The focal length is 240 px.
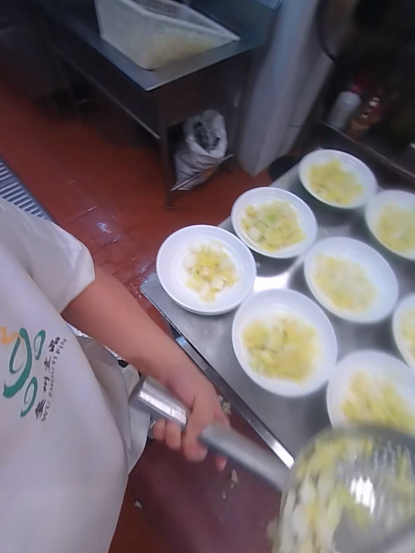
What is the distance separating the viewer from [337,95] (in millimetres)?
1399

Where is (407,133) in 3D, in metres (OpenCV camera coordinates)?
(1.221, -0.876, 1.492)

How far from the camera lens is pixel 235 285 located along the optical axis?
561mm

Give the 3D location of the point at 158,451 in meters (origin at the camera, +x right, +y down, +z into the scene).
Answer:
(-0.224, 0.803, 1.119)

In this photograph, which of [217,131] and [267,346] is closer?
[267,346]

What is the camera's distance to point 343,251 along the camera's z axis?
0.615 meters

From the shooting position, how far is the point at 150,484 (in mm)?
1056

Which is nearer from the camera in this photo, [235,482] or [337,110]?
[235,482]

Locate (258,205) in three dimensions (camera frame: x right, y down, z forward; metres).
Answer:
(0.145, -0.204, 0.699)

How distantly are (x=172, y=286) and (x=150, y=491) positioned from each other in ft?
3.398

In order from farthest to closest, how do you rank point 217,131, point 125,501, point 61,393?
point 217,131 > point 125,501 > point 61,393

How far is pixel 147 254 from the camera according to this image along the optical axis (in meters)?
1.664

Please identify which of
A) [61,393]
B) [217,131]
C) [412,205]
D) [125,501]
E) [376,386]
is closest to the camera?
[61,393]

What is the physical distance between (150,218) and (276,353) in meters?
1.379

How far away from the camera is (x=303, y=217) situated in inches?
25.40

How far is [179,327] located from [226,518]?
95.3 centimetres

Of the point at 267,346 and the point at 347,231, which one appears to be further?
the point at 347,231

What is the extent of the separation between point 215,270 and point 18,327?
1.421 ft

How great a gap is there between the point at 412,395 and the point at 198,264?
512 millimetres

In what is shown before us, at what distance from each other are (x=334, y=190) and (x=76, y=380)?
2.555 feet

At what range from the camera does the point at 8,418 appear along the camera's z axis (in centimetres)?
16.7

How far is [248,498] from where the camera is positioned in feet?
3.354

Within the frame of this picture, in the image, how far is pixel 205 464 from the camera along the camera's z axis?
110.1 cm
